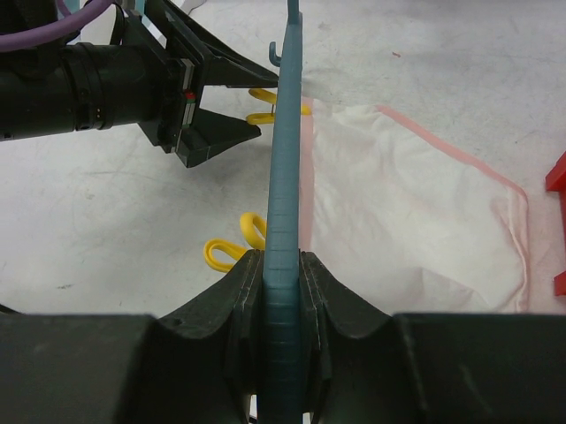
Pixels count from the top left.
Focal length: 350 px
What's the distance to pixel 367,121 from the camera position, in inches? 14.3 in.
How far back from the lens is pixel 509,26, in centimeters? 38.0 cm.
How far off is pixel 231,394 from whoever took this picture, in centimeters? 6.4 cm.
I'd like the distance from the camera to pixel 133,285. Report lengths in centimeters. 33.4 cm.
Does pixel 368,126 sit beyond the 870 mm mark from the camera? No.
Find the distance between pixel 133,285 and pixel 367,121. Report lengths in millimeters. 287 mm.
